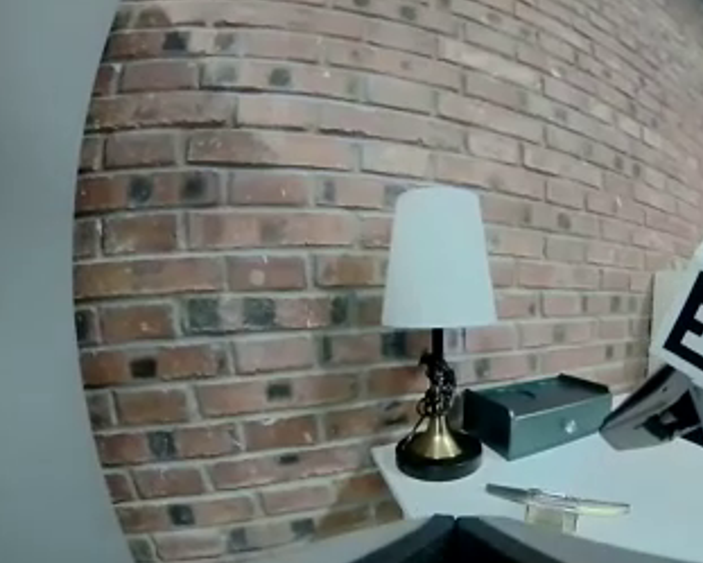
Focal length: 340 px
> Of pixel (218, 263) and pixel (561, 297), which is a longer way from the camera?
pixel (561, 297)
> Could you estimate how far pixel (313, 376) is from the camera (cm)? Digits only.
51.2
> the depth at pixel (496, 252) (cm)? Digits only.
58.3
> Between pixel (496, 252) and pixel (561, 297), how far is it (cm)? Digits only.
18.9
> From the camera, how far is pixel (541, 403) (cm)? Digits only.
45.8
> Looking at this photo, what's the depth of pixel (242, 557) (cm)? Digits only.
46.7
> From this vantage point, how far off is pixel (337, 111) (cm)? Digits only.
53.7
